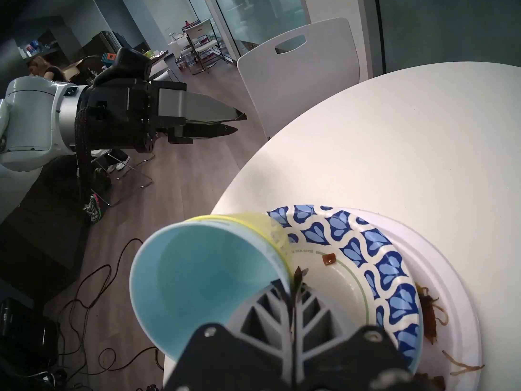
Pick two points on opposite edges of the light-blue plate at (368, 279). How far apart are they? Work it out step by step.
Real span ≈ 14.8 cm
Edge pixels: (283, 206), (422, 323)
Span in the image = √((422 − 283)² + (323 − 206)²) = 182 px
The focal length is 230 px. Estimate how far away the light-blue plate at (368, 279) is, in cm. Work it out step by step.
Distance = focal length × real span / span in the image = 230 × 14.8 / 182 = 18.7 cm
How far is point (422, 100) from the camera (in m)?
0.368
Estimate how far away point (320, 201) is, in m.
0.303
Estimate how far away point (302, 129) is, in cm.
42.1
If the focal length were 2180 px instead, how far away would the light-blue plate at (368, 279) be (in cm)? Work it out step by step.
Distance = focal length × real span / span in the image = 2180 × 14.8 / 182 = 177.3 cm
